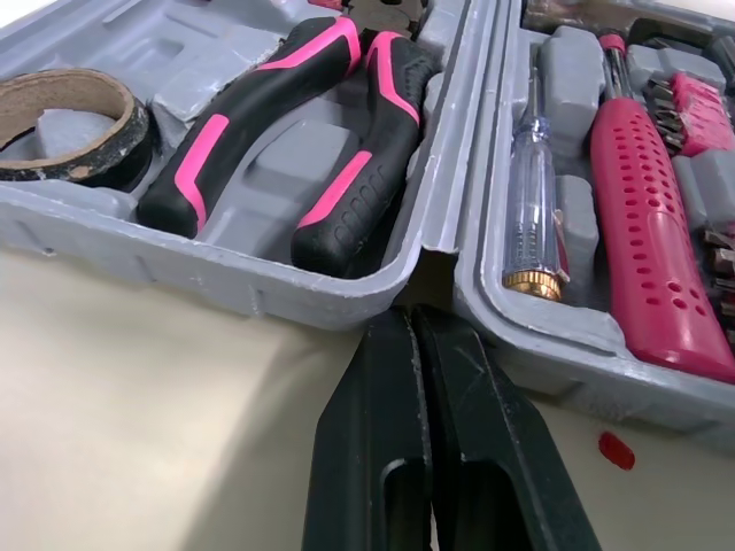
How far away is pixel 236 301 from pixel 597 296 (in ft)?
0.267

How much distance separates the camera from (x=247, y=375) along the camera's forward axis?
9.5 centimetres

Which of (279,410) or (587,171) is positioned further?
(587,171)

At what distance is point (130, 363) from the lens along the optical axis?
0.309 feet

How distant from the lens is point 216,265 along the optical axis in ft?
0.272

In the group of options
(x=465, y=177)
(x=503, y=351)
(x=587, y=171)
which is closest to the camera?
(x=503, y=351)

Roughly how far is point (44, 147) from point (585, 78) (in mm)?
156

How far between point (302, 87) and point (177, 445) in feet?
0.319

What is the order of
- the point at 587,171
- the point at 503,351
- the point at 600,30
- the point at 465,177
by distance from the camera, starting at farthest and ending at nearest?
the point at 600,30
the point at 587,171
the point at 465,177
the point at 503,351

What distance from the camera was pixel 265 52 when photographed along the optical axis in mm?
138

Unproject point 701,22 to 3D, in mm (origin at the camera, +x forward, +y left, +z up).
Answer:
(186, -136, 104)

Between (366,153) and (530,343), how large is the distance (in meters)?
0.058

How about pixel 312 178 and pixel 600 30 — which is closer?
pixel 312 178

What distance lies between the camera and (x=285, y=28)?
157 mm

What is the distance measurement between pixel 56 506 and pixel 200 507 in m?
0.025

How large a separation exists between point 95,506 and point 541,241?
0.338ft

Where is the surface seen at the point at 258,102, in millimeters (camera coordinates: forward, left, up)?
(117, 29, 45)

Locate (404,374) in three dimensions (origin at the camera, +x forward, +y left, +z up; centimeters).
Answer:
(6.9, -0.5, -1.5)

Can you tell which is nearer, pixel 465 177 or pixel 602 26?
pixel 465 177

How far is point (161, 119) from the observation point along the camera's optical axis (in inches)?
4.59

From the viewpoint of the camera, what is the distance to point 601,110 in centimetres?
14.1

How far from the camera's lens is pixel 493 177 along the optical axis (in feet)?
0.360

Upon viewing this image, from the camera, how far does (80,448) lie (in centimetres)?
8.4
